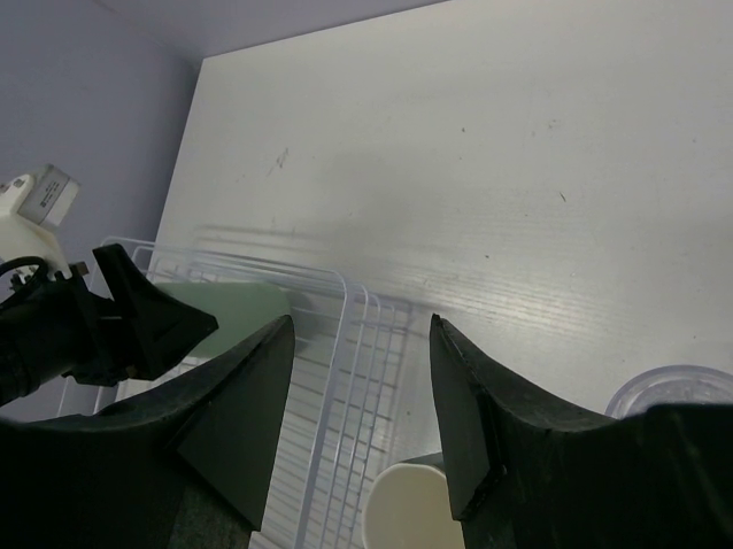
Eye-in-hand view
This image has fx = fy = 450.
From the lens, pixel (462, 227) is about 41.1 cm away.
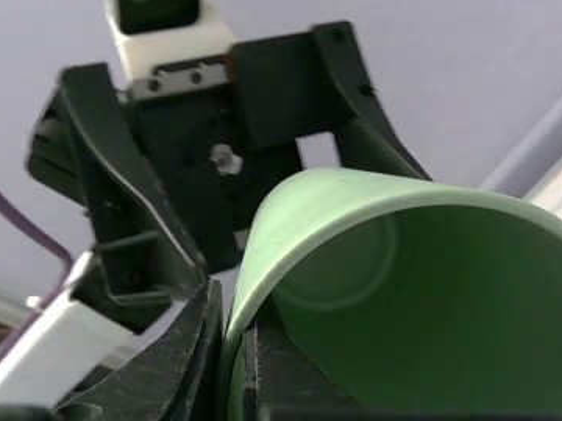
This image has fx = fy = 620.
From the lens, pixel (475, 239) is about 17.4 cm away.
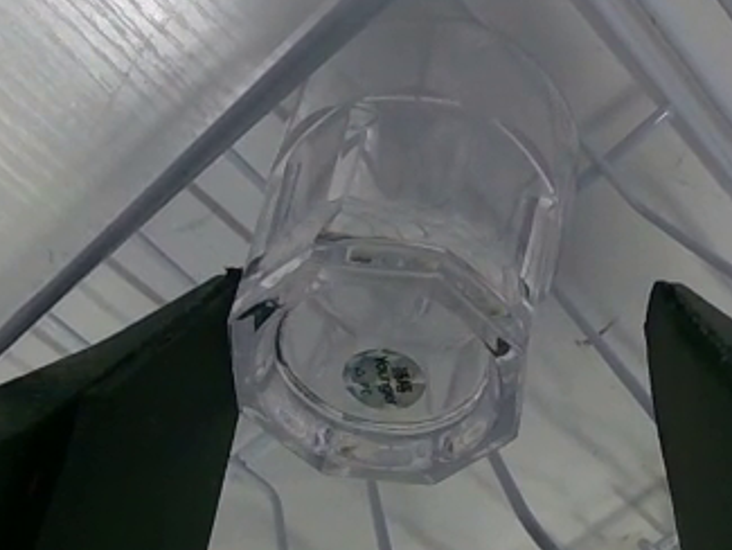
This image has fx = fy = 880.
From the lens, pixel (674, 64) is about 20.7 cm away.
